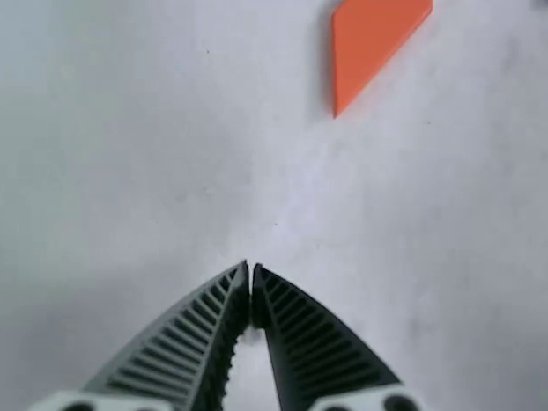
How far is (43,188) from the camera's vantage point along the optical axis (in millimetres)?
155

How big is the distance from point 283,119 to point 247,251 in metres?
0.052

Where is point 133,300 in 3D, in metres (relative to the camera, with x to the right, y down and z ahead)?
(-0.055, 0.037, 0.156)

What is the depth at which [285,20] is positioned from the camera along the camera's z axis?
148mm

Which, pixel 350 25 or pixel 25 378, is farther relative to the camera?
pixel 25 378

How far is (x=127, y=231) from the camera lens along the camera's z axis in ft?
0.507

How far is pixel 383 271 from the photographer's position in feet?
0.491

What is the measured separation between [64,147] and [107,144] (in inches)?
0.66

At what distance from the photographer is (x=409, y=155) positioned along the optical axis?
5.80 inches

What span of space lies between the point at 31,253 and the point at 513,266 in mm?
184

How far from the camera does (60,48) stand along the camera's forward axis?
15.3cm

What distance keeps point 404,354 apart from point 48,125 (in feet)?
0.532

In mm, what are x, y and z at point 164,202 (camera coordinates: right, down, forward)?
(-42, -1, 153)

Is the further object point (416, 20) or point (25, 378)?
point (25, 378)

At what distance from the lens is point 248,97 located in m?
0.150

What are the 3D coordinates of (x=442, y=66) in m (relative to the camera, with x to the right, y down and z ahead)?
(0.061, -0.050, 0.145)

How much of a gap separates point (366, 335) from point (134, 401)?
0.101 metres

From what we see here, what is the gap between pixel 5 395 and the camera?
0.160m

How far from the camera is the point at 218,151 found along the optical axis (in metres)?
0.151
